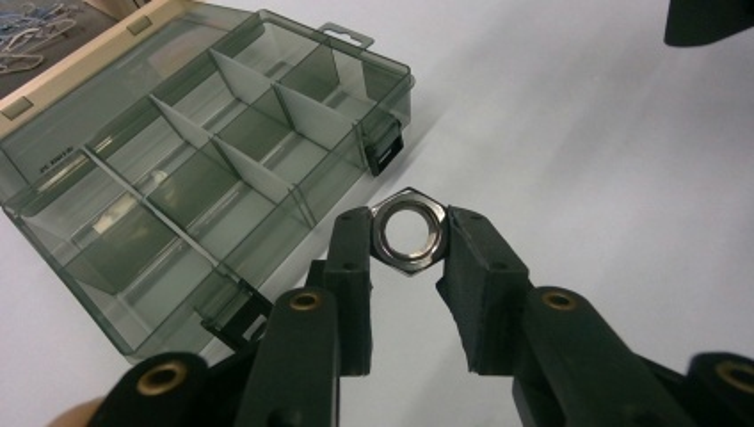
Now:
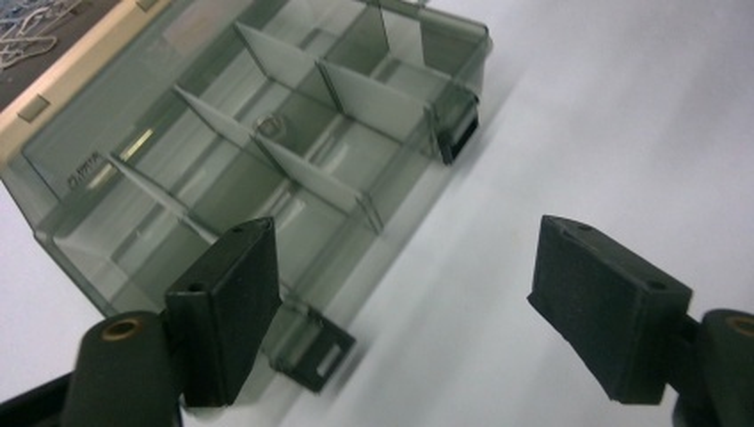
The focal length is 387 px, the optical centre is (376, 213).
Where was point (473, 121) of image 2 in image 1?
[397, 141]
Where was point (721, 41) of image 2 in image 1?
[596, 97]
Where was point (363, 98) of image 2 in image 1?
[309, 117]
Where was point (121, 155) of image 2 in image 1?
[94, 148]
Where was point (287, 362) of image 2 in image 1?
[216, 322]
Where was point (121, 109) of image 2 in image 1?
[100, 114]
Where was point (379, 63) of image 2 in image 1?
[331, 93]
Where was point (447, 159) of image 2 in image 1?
[374, 171]
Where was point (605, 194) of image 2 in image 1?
[499, 206]
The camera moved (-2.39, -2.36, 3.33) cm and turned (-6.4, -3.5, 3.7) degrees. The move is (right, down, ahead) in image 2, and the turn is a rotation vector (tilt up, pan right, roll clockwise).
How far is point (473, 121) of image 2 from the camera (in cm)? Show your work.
In image 1: (397, 141)
Lens distortion: small
Corrected for the turn = (397, 141) rotated by (6.4, 3.5, -3.7) degrees = (415, 93)
Disparity in x = 415 − 473 = -58 px
Pixels from centre = 415 − 376 = 39 px
Depth = (focal length × move right − pixels from centre × move ahead) ÷ disparity = (387 × (-2.39) − 39 × 3.33) ÷ (-58) = (-924.93 − 129.87) ÷ (-58) = -1054.8 ÷ (-58) = 18.2 cm
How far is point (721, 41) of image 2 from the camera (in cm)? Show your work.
In image 1: (596, 97)
Lens distortion: small
Corrected for the turn = (596, 97) rotated by (6.4, 3.5, -3.7) degrees = (629, 26)
Disparity in x = 629 − 721 = -92 px
Pixels from centre = 629 − 376 = 253 px
Depth = (focal length × move right − pixels from centre × move ahead) ÷ disparity = (387 × (-2.39) − 253 × 3.33) ÷ (-92) = (-924.93 − 842.49) ÷ (-92) = -1767.42 ÷ (-92) = 19.2 cm
